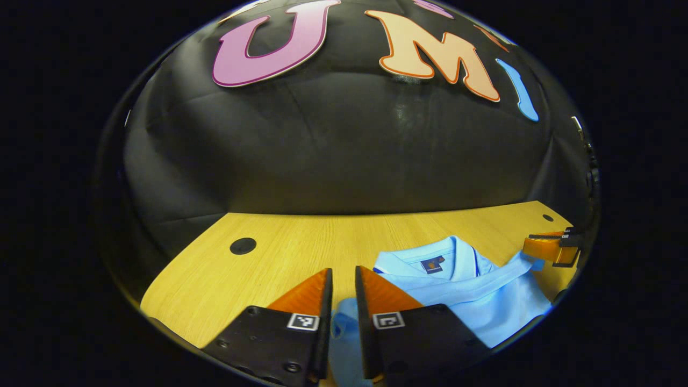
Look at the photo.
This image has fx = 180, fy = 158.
What's the camera's distance to the point at 279,98 in cm? Tell me briefly.

Its depth is about 25.2 cm.

Camera-to-point at 458,98 range in cm? Tell me briefly.

24.4 cm from the camera.

Please compare the point at 432,222 and the point at 437,258 and say which is nearer to the camera. Tell me briefly.

Going with the point at 437,258.

Estimate the camera's range to the point at 248,269. Use cm. Tell me briefly.

Somewhere near 19.1 cm.

I want to know how far the point at 467,120 is from the camera. Use cm. Tell me briefly.

Close to 26.1 cm.

